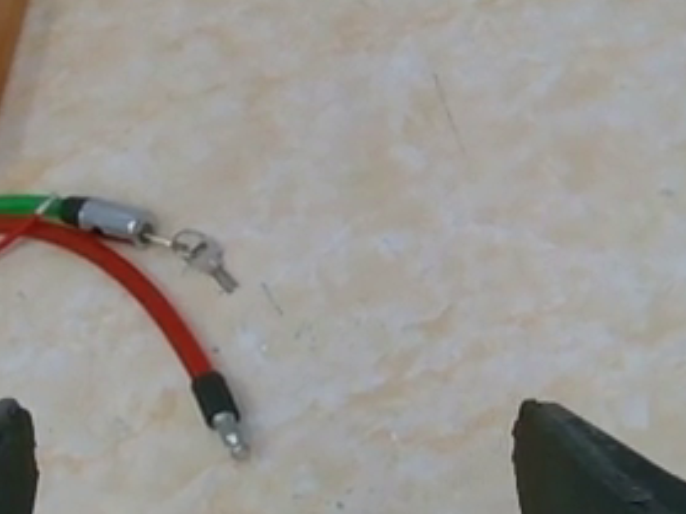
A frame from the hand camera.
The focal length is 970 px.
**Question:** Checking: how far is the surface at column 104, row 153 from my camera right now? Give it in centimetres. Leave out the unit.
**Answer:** 59.2

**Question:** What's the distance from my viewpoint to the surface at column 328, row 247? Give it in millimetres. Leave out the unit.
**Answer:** 509

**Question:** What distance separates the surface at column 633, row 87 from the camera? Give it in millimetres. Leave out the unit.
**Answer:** 523

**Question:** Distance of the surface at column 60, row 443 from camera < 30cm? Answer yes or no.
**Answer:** no

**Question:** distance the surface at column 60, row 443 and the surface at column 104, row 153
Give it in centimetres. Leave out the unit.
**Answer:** 19.5

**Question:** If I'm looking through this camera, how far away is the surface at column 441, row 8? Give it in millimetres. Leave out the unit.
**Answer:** 593

